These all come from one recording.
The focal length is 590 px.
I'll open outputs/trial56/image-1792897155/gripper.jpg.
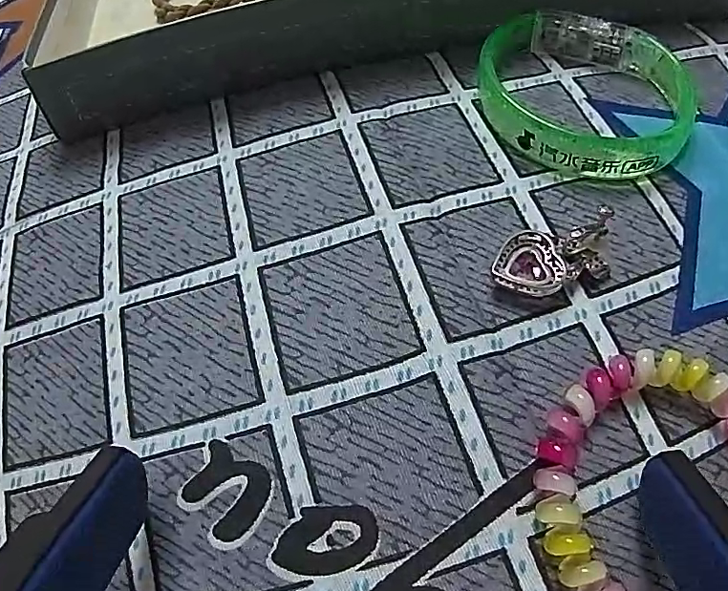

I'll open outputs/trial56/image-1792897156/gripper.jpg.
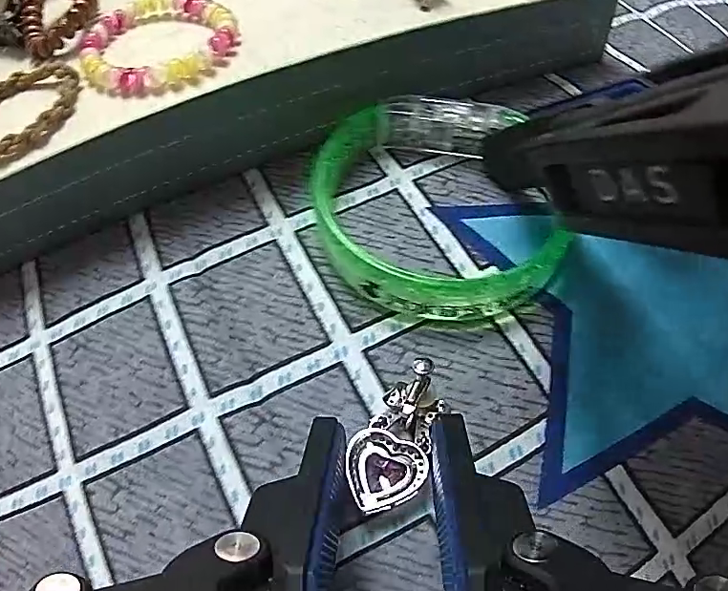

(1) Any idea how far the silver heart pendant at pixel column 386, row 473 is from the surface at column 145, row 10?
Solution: 220 mm
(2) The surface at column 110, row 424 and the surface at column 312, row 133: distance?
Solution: 105 mm
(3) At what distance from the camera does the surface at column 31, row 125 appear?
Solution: 187 mm
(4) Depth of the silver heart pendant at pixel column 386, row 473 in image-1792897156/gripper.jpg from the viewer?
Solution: 125 mm
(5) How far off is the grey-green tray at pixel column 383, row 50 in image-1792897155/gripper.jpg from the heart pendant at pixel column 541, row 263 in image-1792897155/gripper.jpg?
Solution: 100 mm
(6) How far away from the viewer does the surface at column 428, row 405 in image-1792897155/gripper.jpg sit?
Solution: 130 mm
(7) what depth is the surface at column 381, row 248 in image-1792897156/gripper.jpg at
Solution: 163 mm
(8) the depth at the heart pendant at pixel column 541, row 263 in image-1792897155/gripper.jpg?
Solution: 142 mm
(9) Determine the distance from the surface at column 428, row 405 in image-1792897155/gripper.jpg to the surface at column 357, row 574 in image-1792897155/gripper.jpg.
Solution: 41 mm
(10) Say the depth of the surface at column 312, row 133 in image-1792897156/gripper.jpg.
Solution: 180 mm
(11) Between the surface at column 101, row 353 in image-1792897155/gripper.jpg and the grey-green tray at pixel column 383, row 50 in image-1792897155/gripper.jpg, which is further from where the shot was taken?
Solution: the grey-green tray at pixel column 383, row 50 in image-1792897155/gripper.jpg
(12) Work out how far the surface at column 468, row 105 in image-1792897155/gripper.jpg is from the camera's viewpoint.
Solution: 183 mm
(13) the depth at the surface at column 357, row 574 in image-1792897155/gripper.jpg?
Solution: 111 mm
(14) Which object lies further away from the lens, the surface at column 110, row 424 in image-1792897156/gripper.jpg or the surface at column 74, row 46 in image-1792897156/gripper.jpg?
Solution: the surface at column 74, row 46 in image-1792897156/gripper.jpg
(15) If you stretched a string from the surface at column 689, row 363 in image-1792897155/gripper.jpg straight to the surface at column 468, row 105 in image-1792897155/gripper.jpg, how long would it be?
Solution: 106 mm
